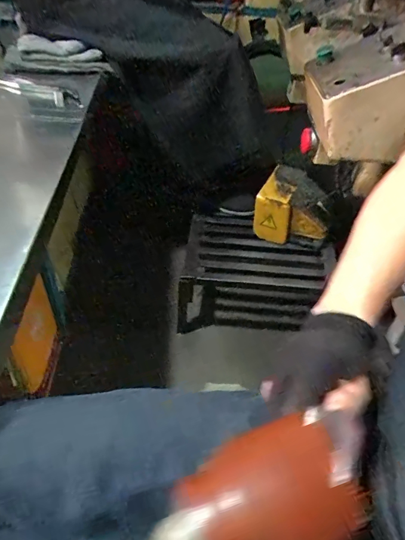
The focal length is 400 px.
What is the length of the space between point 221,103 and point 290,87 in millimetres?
235

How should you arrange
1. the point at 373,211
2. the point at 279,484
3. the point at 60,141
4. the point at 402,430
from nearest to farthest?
1. the point at 279,484
2. the point at 402,430
3. the point at 373,211
4. the point at 60,141

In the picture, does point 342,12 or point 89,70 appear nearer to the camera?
point 89,70

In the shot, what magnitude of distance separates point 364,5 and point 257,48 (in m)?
0.765

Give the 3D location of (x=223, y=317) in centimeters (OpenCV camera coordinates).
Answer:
(6.9, 15.5, 130.3)

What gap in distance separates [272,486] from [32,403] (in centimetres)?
26.1

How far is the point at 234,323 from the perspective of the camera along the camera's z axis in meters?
1.317

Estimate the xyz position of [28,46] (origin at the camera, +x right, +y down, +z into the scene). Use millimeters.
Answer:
(-404, -522, 940)

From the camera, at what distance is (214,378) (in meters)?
1.325

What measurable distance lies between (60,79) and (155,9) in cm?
34.3

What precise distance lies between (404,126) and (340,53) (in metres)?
0.225

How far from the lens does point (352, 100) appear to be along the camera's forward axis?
0.759 m

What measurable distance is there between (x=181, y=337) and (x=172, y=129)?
702 mm

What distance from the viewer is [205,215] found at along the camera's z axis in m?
1.315

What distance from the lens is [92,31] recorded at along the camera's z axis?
0.902 m

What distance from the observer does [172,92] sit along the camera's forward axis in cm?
119.1

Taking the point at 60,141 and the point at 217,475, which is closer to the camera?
the point at 217,475

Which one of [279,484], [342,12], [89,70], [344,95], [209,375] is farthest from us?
[209,375]

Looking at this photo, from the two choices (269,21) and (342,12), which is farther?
(269,21)

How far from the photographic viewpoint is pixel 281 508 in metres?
0.183

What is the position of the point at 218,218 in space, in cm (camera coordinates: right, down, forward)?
(5.2, -16.9, 132.5)

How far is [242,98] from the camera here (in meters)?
1.449

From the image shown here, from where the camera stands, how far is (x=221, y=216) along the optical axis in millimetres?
1324
